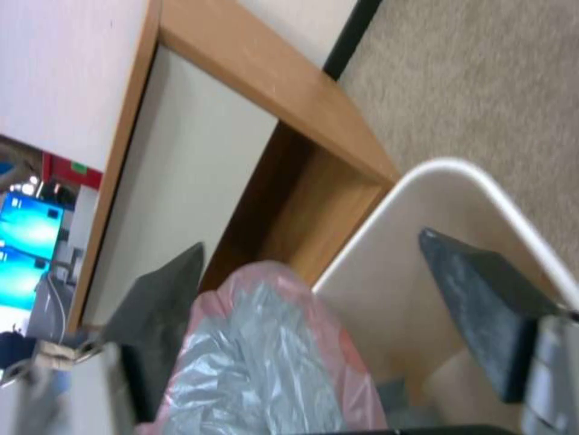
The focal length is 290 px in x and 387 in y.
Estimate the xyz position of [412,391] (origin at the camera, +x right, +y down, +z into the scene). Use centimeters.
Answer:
(18.4, 19.8, 44.7)

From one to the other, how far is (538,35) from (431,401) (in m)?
0.423

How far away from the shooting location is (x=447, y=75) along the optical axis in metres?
0.527

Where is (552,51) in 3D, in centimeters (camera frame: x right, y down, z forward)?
(35.8, -17.2, 40.4)

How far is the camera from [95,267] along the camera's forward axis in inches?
16.14

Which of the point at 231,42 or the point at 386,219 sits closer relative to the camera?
the point at 386,219

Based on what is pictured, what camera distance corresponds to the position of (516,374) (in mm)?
83

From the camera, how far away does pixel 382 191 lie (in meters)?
0.506

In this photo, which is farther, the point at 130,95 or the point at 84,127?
the point at 84,127

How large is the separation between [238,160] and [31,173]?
3.343 feet

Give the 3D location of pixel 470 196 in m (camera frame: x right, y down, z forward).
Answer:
(0.119, -0.011, 0.196)

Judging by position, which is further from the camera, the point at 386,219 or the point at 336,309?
the point at 336,309

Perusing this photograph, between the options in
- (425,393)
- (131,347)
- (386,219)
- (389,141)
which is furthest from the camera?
(389,141)

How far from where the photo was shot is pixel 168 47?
0.297 m

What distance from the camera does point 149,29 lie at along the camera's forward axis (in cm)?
27.8

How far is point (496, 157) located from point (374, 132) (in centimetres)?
24.6

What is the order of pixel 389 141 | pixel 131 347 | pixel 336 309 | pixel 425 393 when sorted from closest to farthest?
pixel 131 347
pixel 336 309
pixel 425 393
pixel 389 141

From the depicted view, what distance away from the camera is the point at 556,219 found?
1.195 feet

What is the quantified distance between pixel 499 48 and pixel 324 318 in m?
0.459

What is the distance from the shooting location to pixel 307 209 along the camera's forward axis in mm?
639

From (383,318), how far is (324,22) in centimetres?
54.9

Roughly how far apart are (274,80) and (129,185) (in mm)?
216

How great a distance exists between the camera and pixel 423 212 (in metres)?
0.245
